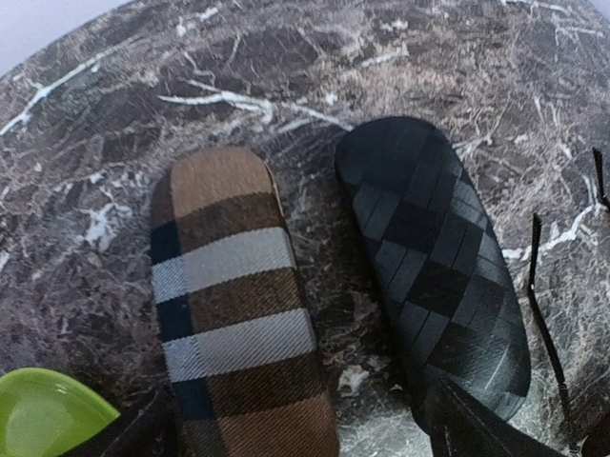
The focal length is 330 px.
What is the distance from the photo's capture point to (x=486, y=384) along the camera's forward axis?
0.350 ft

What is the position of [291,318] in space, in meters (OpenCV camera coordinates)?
(-0.002, 0.032, 0.117)

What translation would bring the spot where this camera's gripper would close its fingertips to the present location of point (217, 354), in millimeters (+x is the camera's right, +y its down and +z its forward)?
(-31, -8, 19)

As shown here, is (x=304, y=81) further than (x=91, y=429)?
Yes

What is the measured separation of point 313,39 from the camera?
21.2cm

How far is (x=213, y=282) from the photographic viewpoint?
12.0 centimetres

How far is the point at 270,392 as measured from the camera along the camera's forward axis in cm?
10.7

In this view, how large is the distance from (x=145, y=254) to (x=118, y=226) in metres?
0.026

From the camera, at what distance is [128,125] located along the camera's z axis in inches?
7.47

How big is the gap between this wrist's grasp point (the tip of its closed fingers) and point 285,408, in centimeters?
1.7

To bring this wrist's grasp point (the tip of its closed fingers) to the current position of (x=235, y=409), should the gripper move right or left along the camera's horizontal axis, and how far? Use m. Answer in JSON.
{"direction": "left", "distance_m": 0.025}

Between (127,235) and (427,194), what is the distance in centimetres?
15.5

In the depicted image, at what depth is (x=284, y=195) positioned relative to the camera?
172 mm

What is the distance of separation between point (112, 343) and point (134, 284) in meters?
0.035

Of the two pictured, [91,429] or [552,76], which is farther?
[552,76]

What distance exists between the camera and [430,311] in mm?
119

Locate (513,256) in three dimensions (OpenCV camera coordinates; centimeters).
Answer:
(12.5, 1.5, 16.0)

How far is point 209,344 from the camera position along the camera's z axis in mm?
114

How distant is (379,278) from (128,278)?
0.417 feet

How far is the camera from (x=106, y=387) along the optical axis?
13.9cm

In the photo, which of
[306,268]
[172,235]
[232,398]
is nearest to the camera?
[232,398]

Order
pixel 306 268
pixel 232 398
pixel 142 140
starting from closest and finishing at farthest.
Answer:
1. pixel 232 398
2. pixel 306 268
3. pixel 142 140

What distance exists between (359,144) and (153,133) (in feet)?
0.418

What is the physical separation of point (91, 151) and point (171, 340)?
0.477 feet

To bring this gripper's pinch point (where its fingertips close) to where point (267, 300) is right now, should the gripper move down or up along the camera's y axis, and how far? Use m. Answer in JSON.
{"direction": "up", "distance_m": 0.028}

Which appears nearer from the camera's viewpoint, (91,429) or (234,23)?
(91,429)

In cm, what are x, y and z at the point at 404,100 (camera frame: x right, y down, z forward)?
(7.0, -8.4, 19.3)
